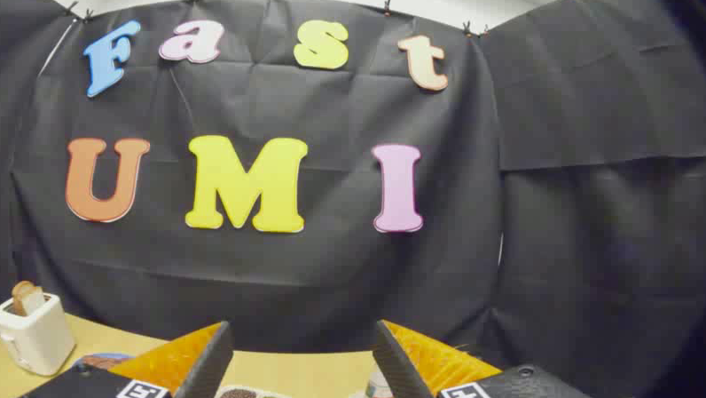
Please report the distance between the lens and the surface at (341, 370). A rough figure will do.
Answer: 59 centimeters
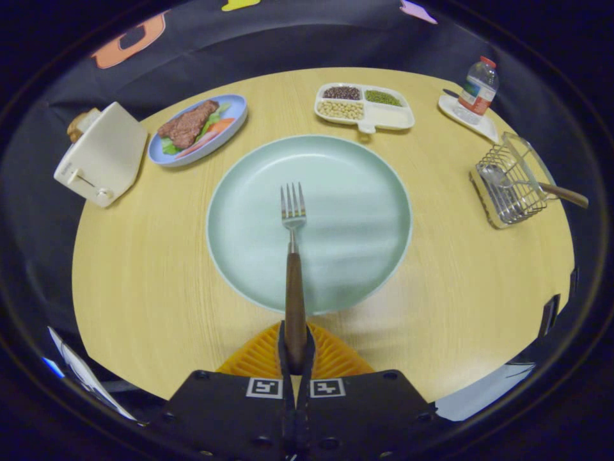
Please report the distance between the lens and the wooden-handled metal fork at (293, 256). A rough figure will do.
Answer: 17 centimeters
